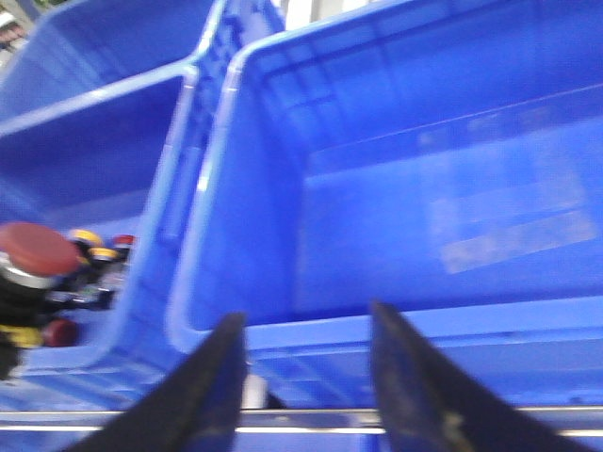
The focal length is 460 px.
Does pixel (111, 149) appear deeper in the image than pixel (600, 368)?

yes

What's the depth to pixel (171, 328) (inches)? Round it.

12

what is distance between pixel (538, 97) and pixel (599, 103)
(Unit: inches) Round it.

2

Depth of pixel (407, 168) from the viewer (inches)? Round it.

20

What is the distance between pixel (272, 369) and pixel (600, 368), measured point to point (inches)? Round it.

8

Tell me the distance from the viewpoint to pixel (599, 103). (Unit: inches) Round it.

18

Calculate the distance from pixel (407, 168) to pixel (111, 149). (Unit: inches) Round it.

15

